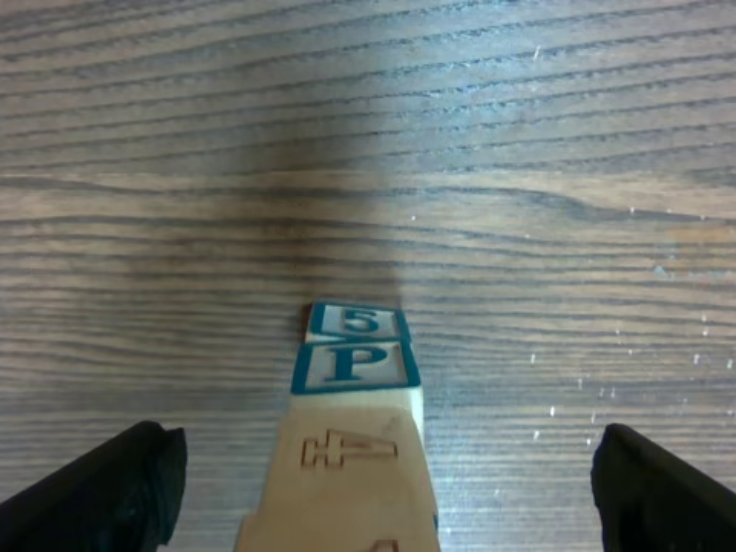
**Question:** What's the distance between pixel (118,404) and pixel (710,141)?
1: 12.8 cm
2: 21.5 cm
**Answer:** 2

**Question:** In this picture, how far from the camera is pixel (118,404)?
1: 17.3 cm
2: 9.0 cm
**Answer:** 1

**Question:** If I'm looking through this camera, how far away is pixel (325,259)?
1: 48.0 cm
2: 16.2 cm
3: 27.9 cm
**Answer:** 2

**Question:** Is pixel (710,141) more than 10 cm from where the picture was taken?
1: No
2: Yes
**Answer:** 2

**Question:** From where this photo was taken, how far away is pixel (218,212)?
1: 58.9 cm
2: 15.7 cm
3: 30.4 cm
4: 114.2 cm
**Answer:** 2

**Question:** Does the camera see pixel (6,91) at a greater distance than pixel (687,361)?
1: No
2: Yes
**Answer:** 1

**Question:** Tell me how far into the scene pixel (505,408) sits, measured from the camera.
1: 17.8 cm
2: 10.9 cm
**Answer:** 1

